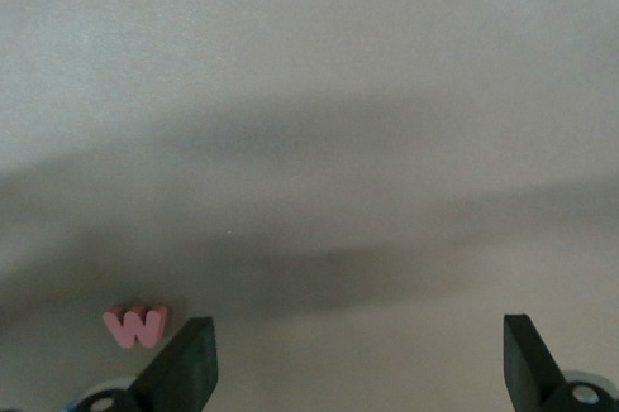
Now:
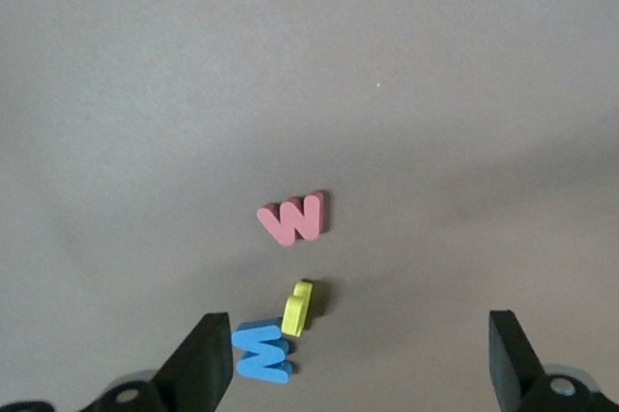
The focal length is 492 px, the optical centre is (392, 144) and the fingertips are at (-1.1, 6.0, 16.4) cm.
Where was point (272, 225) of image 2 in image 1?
[116, 328]
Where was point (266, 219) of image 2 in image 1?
[110, 322]
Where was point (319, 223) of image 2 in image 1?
[158, 333]
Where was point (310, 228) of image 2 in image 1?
[149, 337]
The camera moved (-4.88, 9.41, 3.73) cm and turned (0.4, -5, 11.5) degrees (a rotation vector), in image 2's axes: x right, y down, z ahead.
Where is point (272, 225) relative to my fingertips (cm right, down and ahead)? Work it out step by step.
Same point in image 1: (116, 328)
Lens distortion: small
With the camera's turn undone = (116, 328) rotated by (-0.4, 5, -11.5) degrees = (209, 370)
Shift in y = 370 − 225 = 145 px
Pixels from centre = 370 − 144 = 226 px
Depth = (focal length × move down − pixels from centre × move ahead) ÷ shift = (492 × 9.41 − 226 × 3.73) ÷ 145 = (4629.72 − 842.98) ÷ 145 = 3786.74 ÷ 145 = 26.1 cm
Right of the camera = (x − centre x) × depth ÷ focal length = (272 − 392) × 26.1 ÷ 492 = -6.4 cm
Down from the camera = (y − centre y) × depth ÷ focal length = (225 − 144) × 26.1 ÷ 492 = 4.3 cm
From the fingertips = (right, down, depth) − fingertips = (-6.4, 4.3, 26.1) − (-1.1, 6.0, 16.4) = (-5.3, -1.7, 9.7) cm
Is that point where the fingertips would close? no
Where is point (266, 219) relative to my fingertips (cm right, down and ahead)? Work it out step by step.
Same point in image 1: (110, 322)
Lens distortion: small
With the camera's turn undone = (110, 322) rotated by (-0.4, 5, -11.5) degrees = (203, 365)
Shift in y = 365 − 219 = 146 px
Pixels from centre = 365 − 144 = 221 px
Depth = (focal length × move down − pixels from centre × move ahead) ÷ shift = (492 × 9.41 − 221 × 3.73) ÷ 146 = (4629.72 − 824.33) ÷ 146 = 3805.39 ÷ 146 = 26.1 cm
Right of the camera = (x − centre x) × depth ÷ focal length = (266 − 392) × 26.1 ÷ 492 = -6.7 cm
Down from the camera = (y − centre y) × depth ÷ focal length = (219 − 144) × 26.1 ÷ 492 = 4.0 cm
From the fingertips = (right, down, depth) − fingertips = (-6.7, 4.0, 26.1) − (-1.1, 6.0, 16.4) = (-5.6, -2.0, 9.7) cm
Is that point where the fingertips would close? no
